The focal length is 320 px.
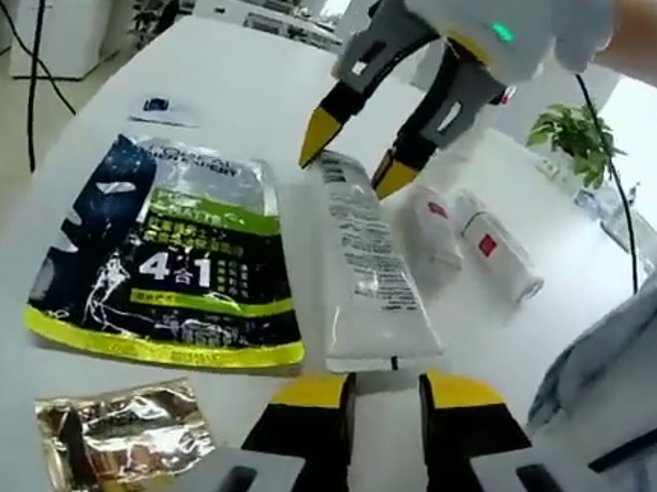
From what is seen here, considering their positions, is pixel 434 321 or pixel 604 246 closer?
pixel 434 321

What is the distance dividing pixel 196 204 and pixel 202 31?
2.120 feet

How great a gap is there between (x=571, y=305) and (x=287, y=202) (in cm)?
29.6

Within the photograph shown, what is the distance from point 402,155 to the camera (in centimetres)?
20.0

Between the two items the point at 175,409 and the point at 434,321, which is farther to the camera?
the point at 434,321

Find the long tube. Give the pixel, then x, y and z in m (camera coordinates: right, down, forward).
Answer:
(366, 275), at (0.018, 0.014, 0.153)

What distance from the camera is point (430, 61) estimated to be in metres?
3.046

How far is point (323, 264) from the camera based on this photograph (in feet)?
0.520

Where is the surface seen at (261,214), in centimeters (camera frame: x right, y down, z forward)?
(-3.9, -1.8, 18.4)

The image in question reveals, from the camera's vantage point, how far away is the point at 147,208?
0.147 m

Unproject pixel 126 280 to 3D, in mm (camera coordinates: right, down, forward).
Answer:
(-86, 15, 116)

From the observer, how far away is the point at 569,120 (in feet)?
2.917

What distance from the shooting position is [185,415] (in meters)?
0.091

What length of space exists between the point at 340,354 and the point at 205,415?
5.9 centimetres

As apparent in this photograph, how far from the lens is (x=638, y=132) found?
1.397 metres

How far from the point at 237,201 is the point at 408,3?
0.142 metres

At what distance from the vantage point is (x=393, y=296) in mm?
148

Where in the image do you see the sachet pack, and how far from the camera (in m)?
(181, 260), 0.136 m

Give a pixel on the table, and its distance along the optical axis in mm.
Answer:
[232, 70], 388 mm

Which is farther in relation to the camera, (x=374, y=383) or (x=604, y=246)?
(x=604, y=246)

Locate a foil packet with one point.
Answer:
[111,451]
